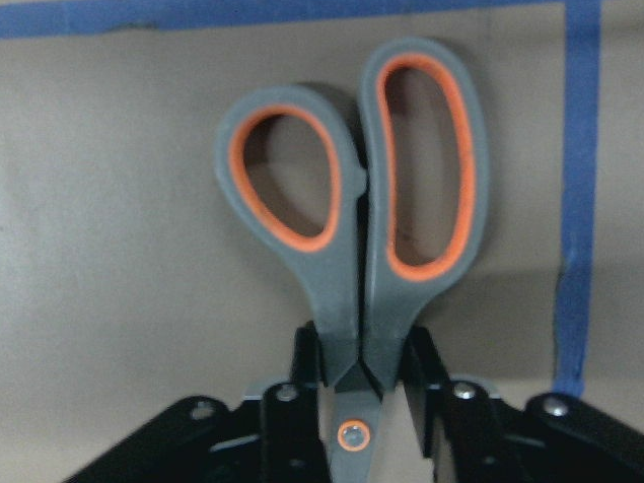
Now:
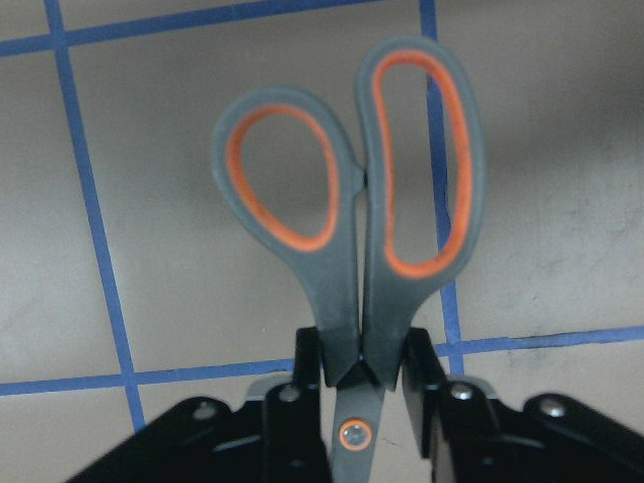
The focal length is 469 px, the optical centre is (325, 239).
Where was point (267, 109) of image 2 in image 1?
moved
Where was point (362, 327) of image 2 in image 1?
moved
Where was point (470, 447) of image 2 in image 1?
on the gripper
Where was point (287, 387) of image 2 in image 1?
on the gripper
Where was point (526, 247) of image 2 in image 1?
out of view
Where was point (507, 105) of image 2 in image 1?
out of view
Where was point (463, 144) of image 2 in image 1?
moved
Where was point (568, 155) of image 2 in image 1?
out of view
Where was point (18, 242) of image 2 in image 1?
out of view
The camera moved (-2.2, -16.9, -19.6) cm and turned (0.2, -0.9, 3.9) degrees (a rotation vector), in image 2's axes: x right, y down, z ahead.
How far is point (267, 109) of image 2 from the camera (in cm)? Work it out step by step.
In image 1: it moved, so can't triangulate
Depth ~ 19.8 cm
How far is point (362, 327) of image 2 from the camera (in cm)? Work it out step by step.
In image 1: it moved, so can't triangulate
Depth ~ 14.4 cm
